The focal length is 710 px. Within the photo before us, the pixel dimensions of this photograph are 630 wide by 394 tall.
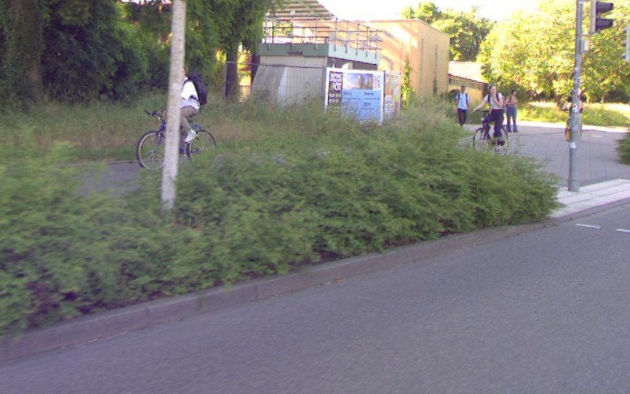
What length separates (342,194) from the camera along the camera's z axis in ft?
22.3

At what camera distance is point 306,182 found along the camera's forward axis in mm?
6772

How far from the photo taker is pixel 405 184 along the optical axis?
7060 millimetres

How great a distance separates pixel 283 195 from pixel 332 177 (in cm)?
77

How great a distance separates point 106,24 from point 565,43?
24.9 meters

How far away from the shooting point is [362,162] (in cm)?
717

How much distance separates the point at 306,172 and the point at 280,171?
0.28 m

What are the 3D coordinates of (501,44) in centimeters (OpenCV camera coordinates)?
(1035, -824, 4013)

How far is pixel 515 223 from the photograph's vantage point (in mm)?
8728

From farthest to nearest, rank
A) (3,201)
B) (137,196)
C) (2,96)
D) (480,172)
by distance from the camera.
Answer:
(2,96) > (480,172) > (137,196) > (3,201)

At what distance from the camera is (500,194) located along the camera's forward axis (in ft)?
27.4

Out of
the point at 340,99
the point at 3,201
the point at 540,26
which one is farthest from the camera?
the point at 540,26

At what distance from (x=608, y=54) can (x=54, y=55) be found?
28.9 metres

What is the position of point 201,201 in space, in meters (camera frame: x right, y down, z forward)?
(-1.00, 0.04, 6.18)

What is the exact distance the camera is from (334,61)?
22697mm

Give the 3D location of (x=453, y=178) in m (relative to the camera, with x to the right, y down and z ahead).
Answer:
(1.43, -0.20, 7.63)

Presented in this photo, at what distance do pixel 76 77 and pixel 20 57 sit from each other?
15.4 feet

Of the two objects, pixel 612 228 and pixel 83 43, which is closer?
pixel 612 228

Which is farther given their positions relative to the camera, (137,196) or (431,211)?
(431,211)

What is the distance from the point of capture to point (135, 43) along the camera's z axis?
24.6 metres

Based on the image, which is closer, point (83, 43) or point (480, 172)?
point (480, 172)

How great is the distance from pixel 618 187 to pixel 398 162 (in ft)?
22.7

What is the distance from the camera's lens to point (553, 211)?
33.2 feet
